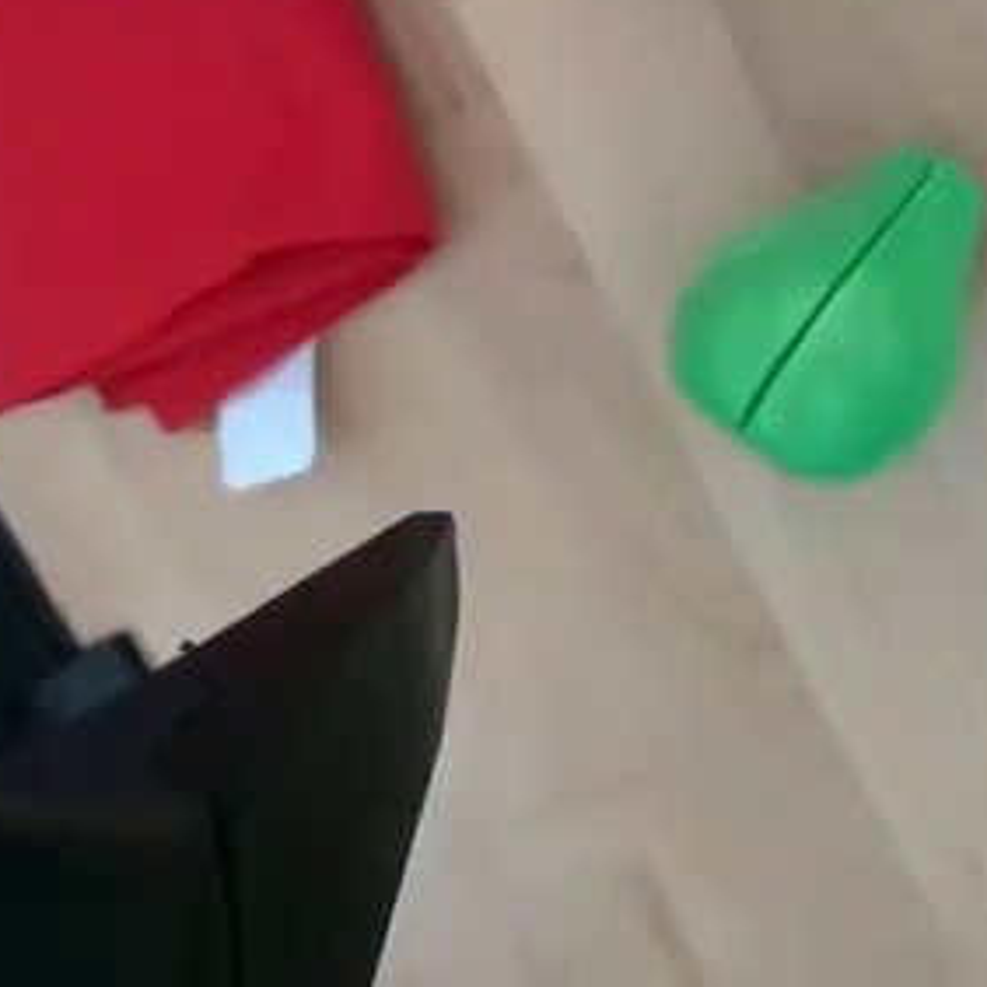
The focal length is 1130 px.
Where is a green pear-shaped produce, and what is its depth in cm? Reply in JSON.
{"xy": [824, 302], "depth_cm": 18.2}
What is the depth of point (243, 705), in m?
0.067
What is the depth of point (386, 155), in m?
0.223
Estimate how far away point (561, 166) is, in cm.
23.0
